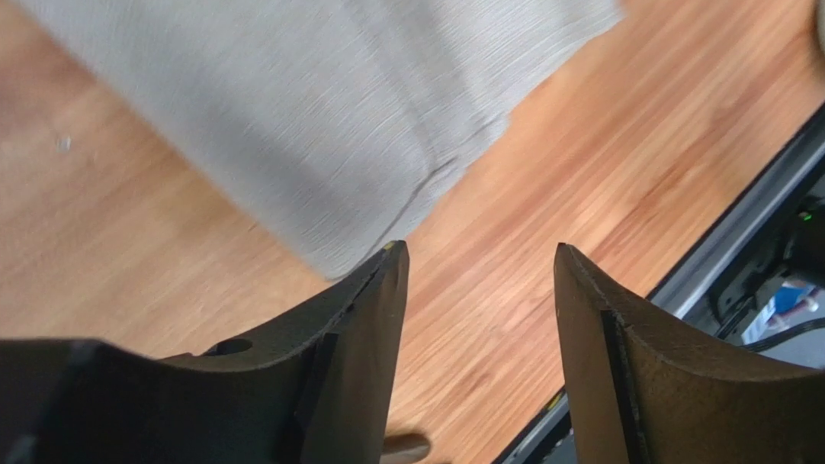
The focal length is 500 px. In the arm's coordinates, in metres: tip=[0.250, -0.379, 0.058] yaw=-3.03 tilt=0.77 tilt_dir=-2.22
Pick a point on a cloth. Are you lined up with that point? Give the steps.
Cloth: at (325, 45)
Going straight down, the gripper lands at: (403, 203)
Offset right in the image ≈ -0.026 m
Offset up in the image ≈ 0.059 m
Image right, in the arm's axes = (cos(yaw), sin(yaw)) = (cos(-3.03), sin(-3.03)) = (-0.994, -0.111)
Image up, in the arm's axes = (-sin(yaw), cos(yaw)) = (0.111, -0.994)
Move = offset right × image right + offset up × image up = -0.026 × (-0.994, -0.111) + 0.059 × (0.111, -0.994) = (0.032, -0.056) m
Target = tip + move = (0.250, -0.379) + (0.032, -0.056) = (0.282, -0.435) m
Length of the move = √(0.032² + (-0.056)²) = 0.064 m
Lined up (within 0.02 m)? 0.064 ≥ 0.02, so no
